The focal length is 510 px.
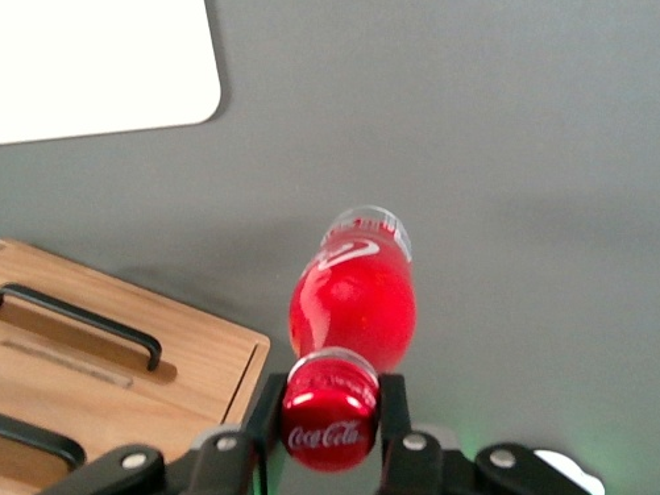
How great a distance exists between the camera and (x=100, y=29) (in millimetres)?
515

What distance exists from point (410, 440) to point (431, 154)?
0.463 meters

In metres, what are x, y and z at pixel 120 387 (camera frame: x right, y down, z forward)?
(-0.189, 0.127, 0.475)

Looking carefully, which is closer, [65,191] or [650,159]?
[650,159]

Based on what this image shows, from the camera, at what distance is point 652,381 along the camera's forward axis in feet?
2.070

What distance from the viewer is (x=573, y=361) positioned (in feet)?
2.058

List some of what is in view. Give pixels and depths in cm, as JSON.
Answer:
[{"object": "red bottle", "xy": [356, 295], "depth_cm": 18.9}, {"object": "tray", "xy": [65, 24], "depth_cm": 51.6}]

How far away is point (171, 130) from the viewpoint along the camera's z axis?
552mm

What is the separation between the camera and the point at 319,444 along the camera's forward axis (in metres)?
0.136

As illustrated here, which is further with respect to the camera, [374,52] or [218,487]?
[374,52]

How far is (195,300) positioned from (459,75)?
1.314ft

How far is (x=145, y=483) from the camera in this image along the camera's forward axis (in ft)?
0.344

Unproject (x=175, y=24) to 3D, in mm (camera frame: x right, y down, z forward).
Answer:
(-154, -224, 507)

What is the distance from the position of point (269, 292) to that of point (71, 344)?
214 mm

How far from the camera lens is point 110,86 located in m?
0.536

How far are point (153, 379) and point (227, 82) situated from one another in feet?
1.004

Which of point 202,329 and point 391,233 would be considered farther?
point 202,329

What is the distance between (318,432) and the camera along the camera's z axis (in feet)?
0.443
